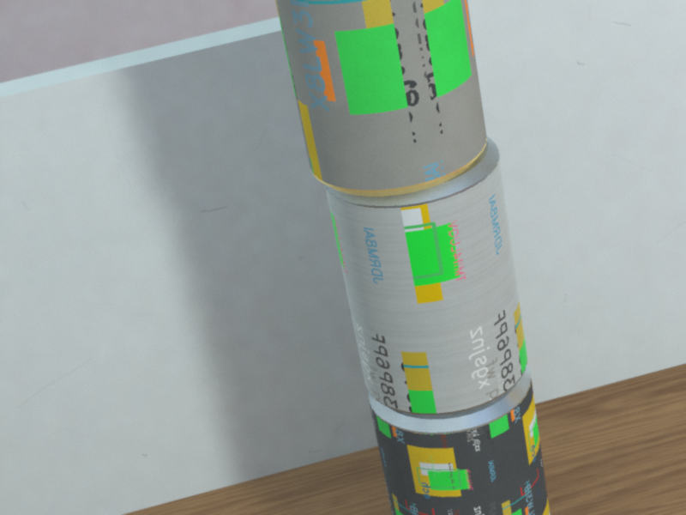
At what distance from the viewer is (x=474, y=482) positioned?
64.1 centimetres

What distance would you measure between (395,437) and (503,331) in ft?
0.227

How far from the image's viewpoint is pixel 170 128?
0.702m

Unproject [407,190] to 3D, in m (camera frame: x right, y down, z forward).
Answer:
(0.026, -0.026, 0.574)

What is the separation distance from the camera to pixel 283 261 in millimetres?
746

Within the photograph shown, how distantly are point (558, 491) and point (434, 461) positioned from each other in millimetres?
134

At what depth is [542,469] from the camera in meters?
0.672

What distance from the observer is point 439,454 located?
0.634 metres

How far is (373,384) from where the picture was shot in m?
0.639

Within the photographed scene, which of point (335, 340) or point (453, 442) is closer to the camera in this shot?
point (453, 442)

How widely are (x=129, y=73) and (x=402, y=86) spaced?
0.604 feet

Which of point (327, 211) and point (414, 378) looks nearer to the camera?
point (414, 378)

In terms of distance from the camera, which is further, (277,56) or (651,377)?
(651,377)

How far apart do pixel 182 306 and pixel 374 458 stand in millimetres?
141

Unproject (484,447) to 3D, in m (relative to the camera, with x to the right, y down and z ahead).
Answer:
(0.061, 0.083, 0.633)

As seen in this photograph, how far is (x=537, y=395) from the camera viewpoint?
0.815 meters

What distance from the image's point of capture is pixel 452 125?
56.8cm
